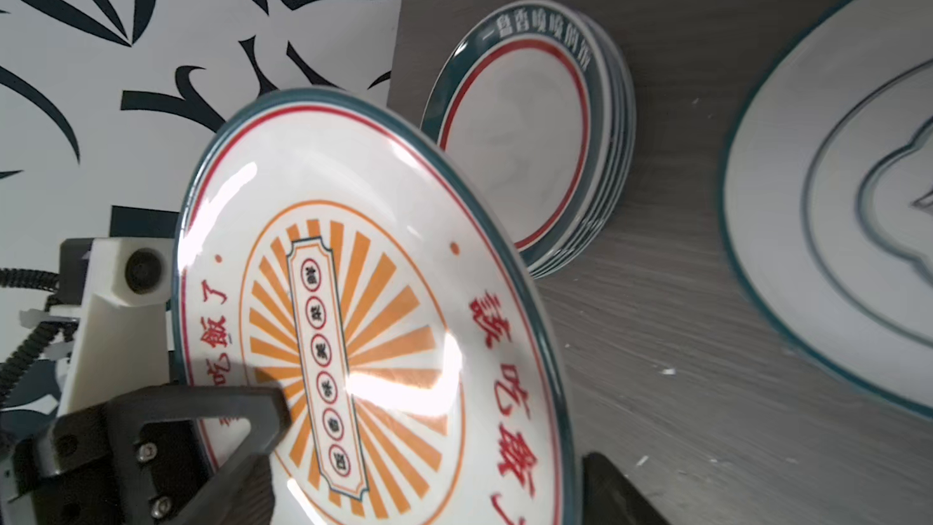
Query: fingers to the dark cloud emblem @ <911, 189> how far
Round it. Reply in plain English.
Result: Straight-line range from the fingertips to the dark cloud emblem @ <911, 189>: 9 inches.
